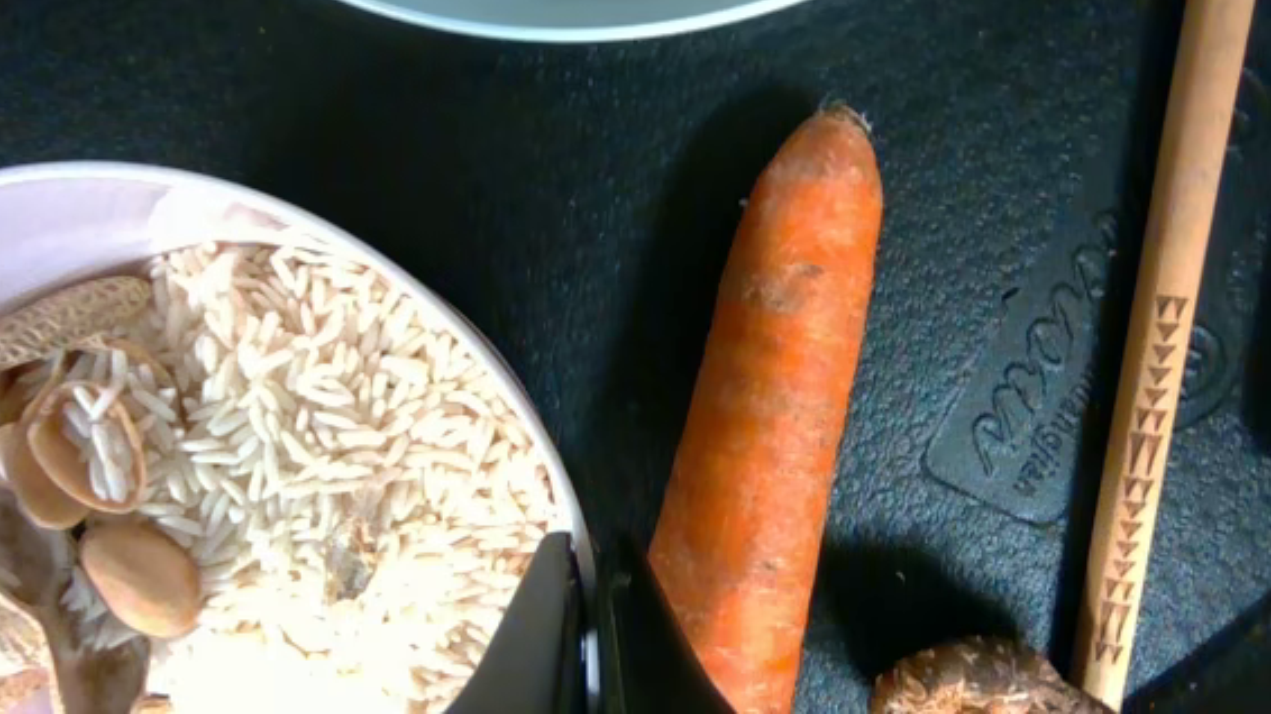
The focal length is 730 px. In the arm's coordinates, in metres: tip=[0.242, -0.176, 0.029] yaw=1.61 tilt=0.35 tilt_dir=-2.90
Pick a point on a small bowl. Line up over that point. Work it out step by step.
Small bowl: at (25, 230)
Where the gripper would land: (608, 476)
Error right in the image ≈ -0.080 m
Error up in the image ≈ 0.043 m
Image right, in the arm's axes = (cos(yaw), sin(yaw)) = (cos(1.61), sin(1.61)) = (-0.039, 0.999)
Image up, in the arm's axes = (-sin(yaw), cos(yaw)) = (-0.999, -0.039)
Move = error right × image right + error up × image up = -0.080 × (-0.039, 0.999) + 0.043 × (-0.999, -0.039) = (-0.040, -0.082) m
New position = tip + move = (0.242, -0.176) + (-0.040, -0.082) = (0.202, -0.258) m
Length of the move = √((-0.040)² + (-0.082)²) = 0.091 m
Lined up already (within 0.02 m)? 0.091 ≥ 0.02, so no
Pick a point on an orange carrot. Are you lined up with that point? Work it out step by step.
Orange carrot: at (748, 488)
Where the gripper would land: (608, 476)
Error right in the image ≈ 0.021 m
Error up in the image ≈ 0.007 m
Image right, in the arm's axes = (cos(yaw), sin(yaw)) = (cos(1.61), sin(1.61)) = (-0.039, 0.999)
Image up, in the arm's axes = (-sin(yaw), cos(yaw)) = (-0.999, -0.039)
Move = error right × image right + error up × image up = 0.021 × (-0.039, 0.999) + 0.007 × (-0.999, -0.039) = (-0.008, 0.021) m
New position = tip + move = (0.242, -0.176) + (-0.008, 0.021) = (0.234, -0.155) m
Length of the move = √((-0.008)² + 0.021²) = 0.022 m
Lined up (within 0.02 m)? 0.022 ≥ 0.02, so no
